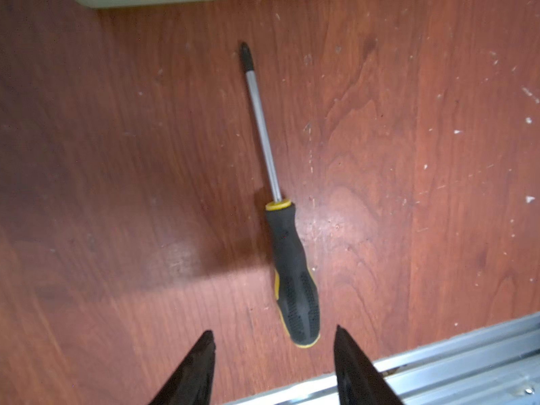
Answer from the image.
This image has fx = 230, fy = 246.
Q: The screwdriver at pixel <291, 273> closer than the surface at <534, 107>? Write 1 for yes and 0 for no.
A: 1
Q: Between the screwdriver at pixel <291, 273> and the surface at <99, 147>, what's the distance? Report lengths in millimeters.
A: around 116 mm
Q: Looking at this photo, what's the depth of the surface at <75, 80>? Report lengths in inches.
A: around 4.3 in
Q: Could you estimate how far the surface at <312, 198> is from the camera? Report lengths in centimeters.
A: around 13.9 cm
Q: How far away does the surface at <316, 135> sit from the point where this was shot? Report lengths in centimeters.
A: around 13.0 cm
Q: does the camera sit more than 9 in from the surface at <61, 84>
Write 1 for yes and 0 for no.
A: 0
